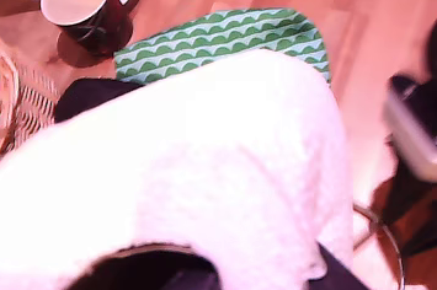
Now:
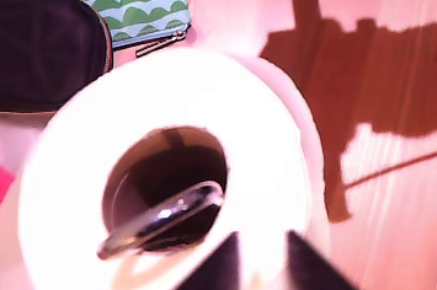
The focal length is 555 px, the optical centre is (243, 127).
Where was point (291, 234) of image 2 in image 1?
moved
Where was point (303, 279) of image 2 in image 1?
on the gripper
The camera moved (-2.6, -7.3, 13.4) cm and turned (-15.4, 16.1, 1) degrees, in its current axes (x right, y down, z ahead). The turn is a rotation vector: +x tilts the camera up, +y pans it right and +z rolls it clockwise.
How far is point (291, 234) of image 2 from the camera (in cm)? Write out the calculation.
Match in image 1: it moved, so can't triangulate
Depth by eye ~ 12.6 cm
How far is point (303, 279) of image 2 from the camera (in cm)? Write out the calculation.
Match in image 1: it moves with the camera, so can't triangulate
Depth by eye ~ 10.4 cm
